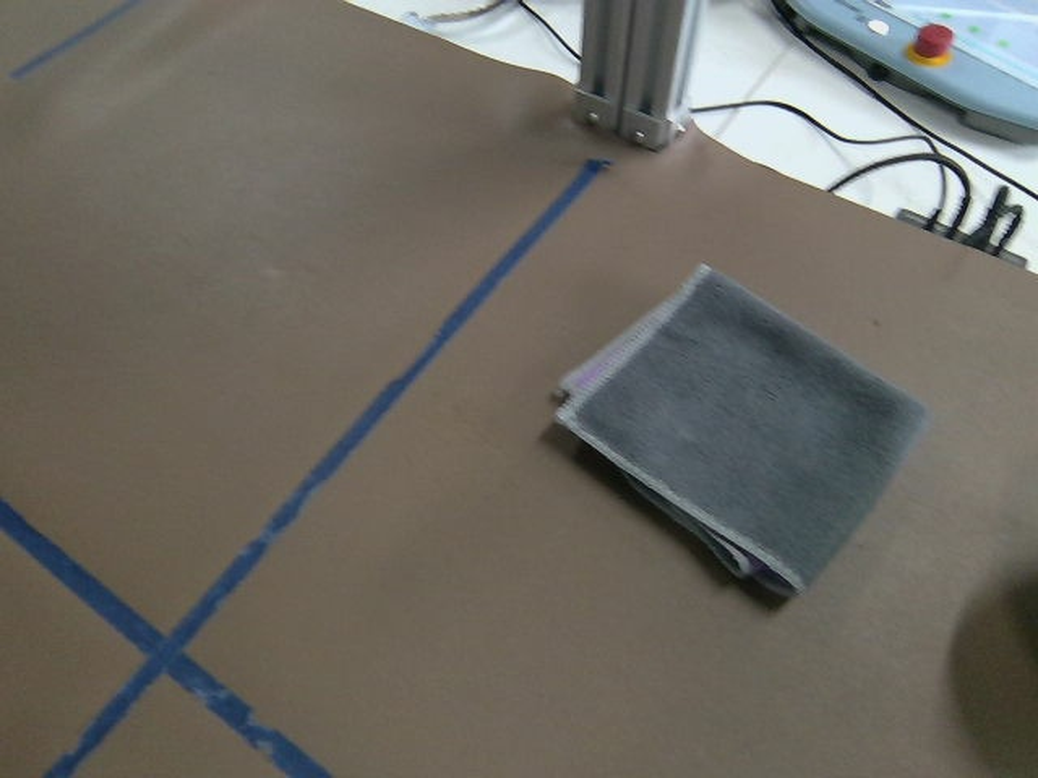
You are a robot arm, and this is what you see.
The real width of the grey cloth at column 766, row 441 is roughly 137 mm.
